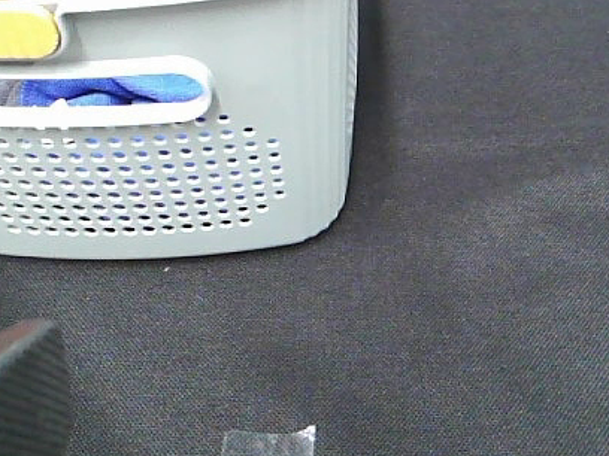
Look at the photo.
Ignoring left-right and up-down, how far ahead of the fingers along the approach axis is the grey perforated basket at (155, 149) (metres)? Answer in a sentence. Depth-wise, along the approach, the grey perforated basket at (155, 149) lies in front of the fingers by 0.227 metres.
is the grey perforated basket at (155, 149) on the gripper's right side No
